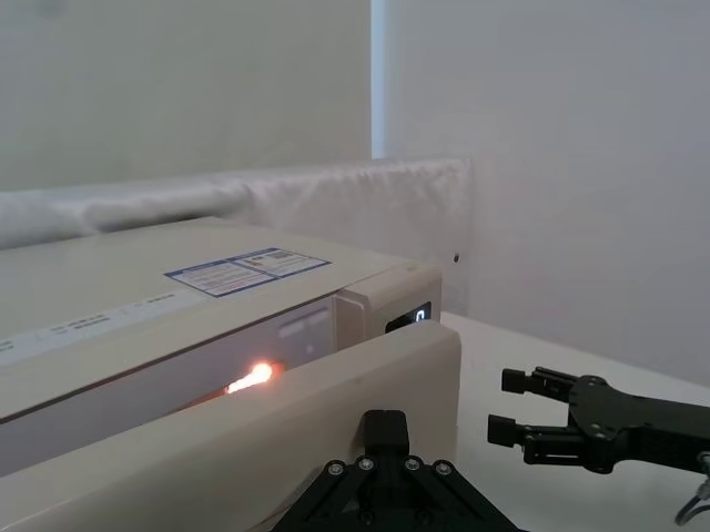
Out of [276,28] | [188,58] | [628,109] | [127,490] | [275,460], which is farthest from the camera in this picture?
[628,109]

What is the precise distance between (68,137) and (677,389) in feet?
2.631

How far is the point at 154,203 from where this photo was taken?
0.431 metres

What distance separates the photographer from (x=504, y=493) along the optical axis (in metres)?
0.416

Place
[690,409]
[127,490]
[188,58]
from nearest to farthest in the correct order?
[127,490] < [690,409] < [188,58]

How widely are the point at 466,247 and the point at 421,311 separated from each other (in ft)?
2.309

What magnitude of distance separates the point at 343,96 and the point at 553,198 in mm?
441

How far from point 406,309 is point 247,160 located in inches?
18.77

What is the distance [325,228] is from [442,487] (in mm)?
509

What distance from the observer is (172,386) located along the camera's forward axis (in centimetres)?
18.0

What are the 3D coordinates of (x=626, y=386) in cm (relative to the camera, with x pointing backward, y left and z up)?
(-58.6, -35.9, -16.2)

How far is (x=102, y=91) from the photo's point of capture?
0.489m

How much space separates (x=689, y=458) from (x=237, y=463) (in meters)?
0.270

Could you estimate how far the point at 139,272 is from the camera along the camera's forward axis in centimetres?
28.3

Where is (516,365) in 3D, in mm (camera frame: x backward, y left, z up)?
(-650, -232, -147)

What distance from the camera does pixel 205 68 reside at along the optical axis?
581mm

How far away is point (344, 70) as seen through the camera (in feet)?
2.627

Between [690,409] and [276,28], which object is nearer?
[690,409]

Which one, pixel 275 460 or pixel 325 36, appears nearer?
pixel 275 460

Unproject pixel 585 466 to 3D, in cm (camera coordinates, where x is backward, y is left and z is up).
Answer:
(-27.1, -14.0, -12.4)

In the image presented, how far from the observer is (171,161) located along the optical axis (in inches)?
22.41

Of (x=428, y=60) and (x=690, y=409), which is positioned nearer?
(x=690, y=409)

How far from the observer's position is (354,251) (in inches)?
13.21
